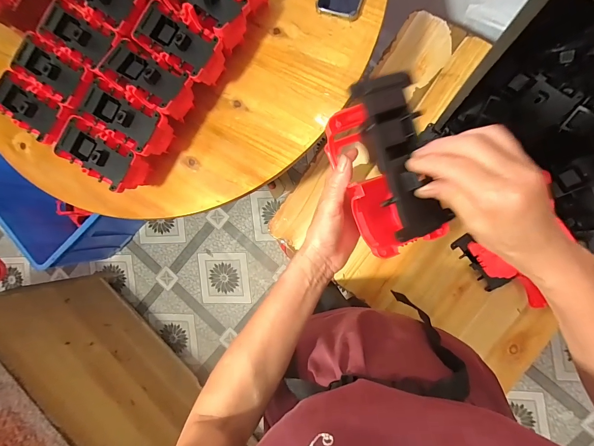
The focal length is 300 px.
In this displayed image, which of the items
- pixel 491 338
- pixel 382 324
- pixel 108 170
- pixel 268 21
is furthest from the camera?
pixel 491 338

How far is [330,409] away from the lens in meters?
0.201

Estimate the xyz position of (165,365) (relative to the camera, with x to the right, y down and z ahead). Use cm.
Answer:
(-51.5, 55.7, 116.5)

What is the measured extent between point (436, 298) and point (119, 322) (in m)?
1.157

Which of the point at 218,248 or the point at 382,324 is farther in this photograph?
the point at 218,248

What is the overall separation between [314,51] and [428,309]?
59.6 cm

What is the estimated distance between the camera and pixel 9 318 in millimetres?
882

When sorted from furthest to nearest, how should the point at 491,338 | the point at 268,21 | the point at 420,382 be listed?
the point at 491,338 > the point at 268,21 > the point at 420,382

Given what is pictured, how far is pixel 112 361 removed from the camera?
1.035 meters

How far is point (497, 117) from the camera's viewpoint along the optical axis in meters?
0.589

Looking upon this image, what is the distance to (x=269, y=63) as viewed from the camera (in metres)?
0.575

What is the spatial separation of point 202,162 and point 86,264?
121.1cm

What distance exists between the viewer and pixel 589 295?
0.738 feet

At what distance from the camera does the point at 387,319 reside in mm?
374

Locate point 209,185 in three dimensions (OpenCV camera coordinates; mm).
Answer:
(-173, -74, 590)

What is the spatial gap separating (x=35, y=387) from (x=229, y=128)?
33.98 inches

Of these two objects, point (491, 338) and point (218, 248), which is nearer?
point (491, 338)

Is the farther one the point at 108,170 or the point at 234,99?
the point at 234,99

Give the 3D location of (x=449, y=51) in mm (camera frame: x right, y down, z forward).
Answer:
(353, -395, 686)

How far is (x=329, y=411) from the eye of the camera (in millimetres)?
199

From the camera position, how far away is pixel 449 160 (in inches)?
9.36

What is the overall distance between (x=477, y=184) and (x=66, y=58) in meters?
0.711

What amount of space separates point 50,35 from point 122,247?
1.027 meters
